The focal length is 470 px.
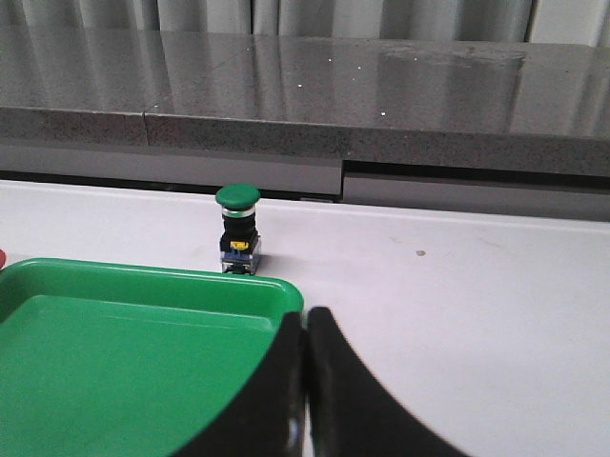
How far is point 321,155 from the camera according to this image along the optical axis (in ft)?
1.70

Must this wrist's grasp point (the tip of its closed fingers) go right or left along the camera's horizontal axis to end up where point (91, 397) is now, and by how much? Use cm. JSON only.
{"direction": "left", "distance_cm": 14.0}

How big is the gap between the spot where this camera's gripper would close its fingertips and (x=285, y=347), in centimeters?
2.6

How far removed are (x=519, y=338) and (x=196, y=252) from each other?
0.29 metres

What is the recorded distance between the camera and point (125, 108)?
1.774 feet

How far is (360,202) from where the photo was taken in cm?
55.6

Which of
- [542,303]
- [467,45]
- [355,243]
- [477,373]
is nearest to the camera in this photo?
[477,373]

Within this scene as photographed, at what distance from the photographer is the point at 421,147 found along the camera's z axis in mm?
497

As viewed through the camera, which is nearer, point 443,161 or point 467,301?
point 467,301

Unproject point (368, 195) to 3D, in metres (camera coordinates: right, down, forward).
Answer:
(0.078, -0.026, 0.550)

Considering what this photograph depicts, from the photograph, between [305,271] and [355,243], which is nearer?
[305,271]

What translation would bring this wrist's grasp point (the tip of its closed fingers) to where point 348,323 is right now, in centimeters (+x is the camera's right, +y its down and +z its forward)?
(3.4, 5.2, 25.8)

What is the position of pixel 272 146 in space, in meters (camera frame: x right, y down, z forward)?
(-0.033, -0.079, 0.521)

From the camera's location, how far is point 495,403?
31.0cm

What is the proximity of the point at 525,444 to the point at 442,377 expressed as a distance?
62mm

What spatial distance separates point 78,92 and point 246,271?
352mm

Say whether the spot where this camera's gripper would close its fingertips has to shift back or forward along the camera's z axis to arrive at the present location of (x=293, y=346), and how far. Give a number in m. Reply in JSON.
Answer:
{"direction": "back", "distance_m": 0.024}

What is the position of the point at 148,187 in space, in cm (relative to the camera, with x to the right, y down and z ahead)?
(-19.2, -3.8, 58.6)

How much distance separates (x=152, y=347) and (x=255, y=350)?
76 millimetres

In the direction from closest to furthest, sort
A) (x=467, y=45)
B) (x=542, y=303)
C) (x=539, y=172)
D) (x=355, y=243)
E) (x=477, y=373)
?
(x=477, y=373) < (x=542, y=303) < (x=355, y=243) < (x=539, y=172) < (x=467, y=45)

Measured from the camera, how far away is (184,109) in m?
0.54

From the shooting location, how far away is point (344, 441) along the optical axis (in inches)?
2.47

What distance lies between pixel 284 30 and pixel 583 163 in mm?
755

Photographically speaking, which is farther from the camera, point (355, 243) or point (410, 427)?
point (355, 243)

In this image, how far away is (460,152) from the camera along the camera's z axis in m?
0.49

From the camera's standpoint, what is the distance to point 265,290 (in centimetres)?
37.3

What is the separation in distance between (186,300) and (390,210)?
0.26m
